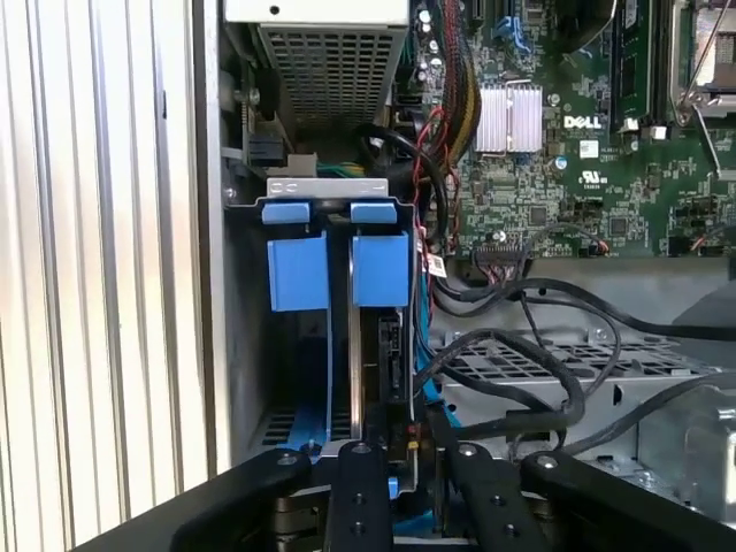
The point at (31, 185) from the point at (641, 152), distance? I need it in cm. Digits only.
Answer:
41.2
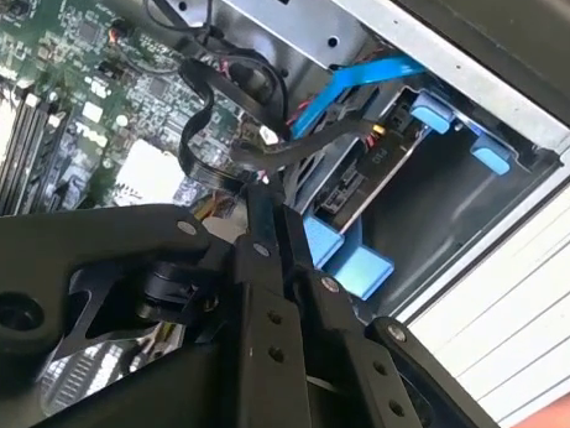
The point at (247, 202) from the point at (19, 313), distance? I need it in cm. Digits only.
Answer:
8.5
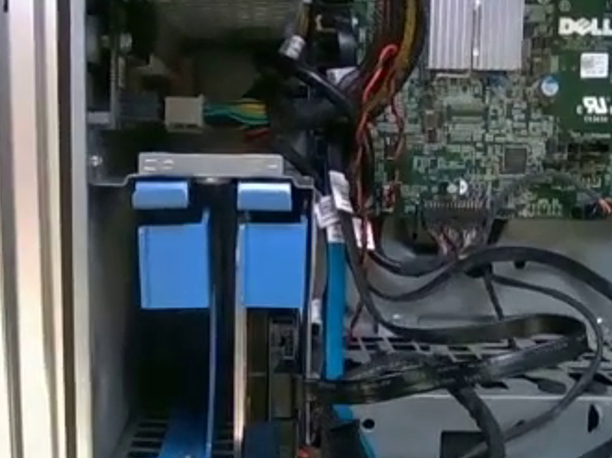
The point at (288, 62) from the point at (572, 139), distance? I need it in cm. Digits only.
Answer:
15.7
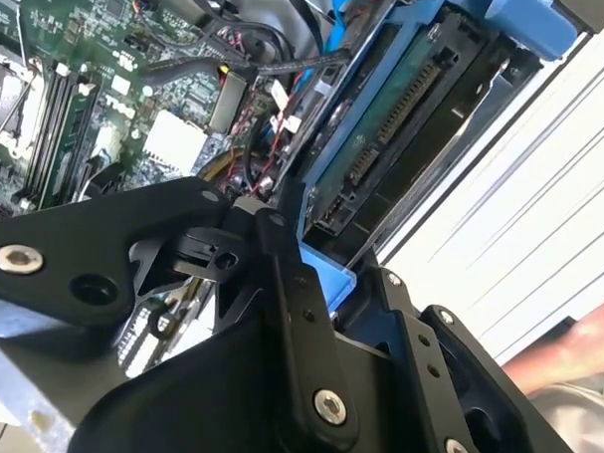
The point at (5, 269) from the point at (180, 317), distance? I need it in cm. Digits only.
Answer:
33.9
